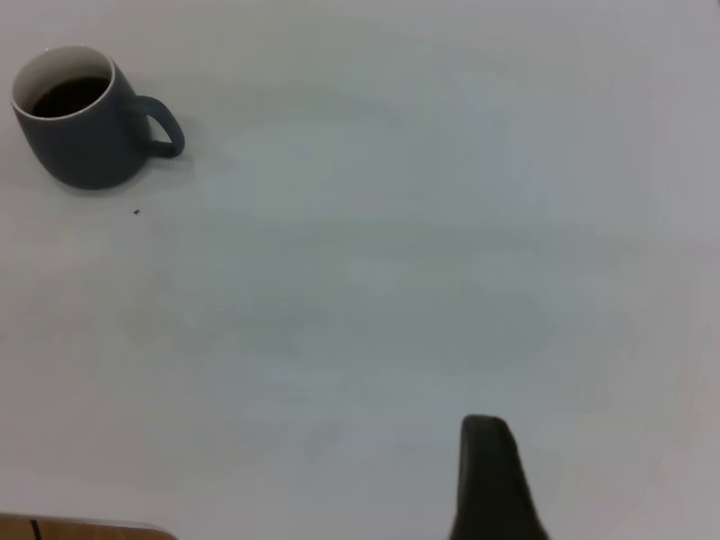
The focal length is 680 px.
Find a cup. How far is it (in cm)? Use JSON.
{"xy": [83, 140], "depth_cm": 53.4}
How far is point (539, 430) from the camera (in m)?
0.474
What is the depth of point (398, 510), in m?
0.447
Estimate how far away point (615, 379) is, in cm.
49.3
